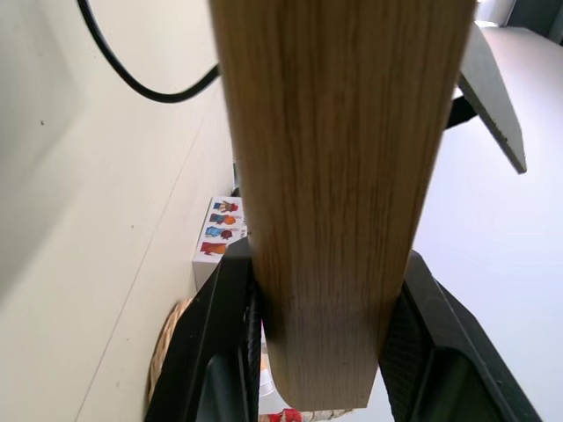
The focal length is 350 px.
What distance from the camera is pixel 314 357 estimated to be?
0.277ft

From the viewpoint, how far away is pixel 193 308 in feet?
0.220

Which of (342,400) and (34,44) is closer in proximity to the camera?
(342,400)

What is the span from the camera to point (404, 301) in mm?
67

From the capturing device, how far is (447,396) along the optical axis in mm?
60

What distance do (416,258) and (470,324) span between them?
0.019 m

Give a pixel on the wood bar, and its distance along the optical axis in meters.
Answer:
(339, 176), 0.054 meters

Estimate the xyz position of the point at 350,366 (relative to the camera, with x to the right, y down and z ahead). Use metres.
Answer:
(0.019, 0.039, 0.087)

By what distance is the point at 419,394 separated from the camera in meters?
0.063

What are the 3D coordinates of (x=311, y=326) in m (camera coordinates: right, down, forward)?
(0.008, 0.025, 0.075)

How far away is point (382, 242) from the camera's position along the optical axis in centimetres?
6.0

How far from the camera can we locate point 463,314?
64 millimetres

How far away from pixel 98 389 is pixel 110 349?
0.033 m

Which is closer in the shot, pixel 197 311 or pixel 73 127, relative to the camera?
pixel 197 311

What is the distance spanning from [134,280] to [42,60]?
228mm

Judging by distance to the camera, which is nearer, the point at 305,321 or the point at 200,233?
the point at 305,321

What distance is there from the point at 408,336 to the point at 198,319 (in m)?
0.039

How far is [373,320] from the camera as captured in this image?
2.86 inches
